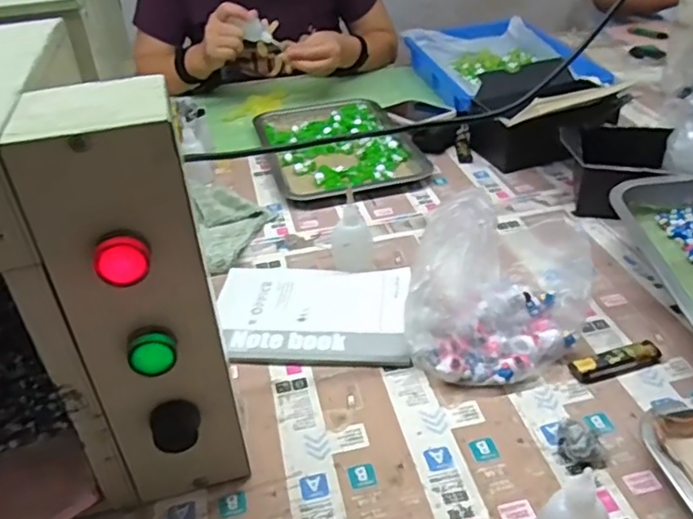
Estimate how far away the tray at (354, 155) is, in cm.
93.3
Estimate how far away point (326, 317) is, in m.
0.608
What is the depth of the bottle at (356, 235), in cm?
65.7
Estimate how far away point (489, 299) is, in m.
0.497
